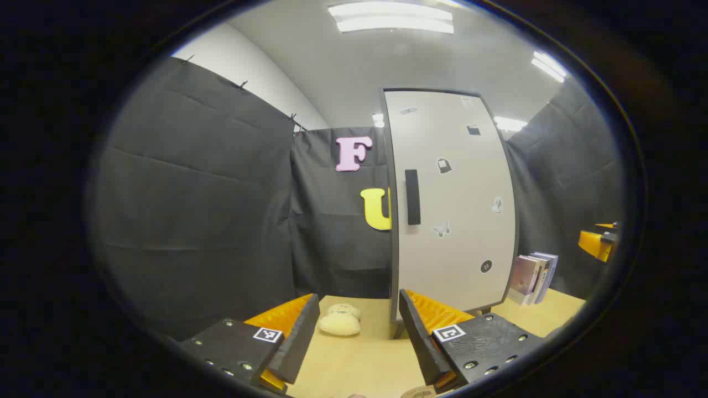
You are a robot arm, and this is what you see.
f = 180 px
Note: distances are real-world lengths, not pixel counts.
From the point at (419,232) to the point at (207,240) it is 89.2 centimeters.
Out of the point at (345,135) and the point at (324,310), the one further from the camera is the point at (345,135).
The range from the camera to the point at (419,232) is 42.9 centimeters.
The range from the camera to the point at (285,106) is 194.0 centimeters.
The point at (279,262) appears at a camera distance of 102.7 centimeters.
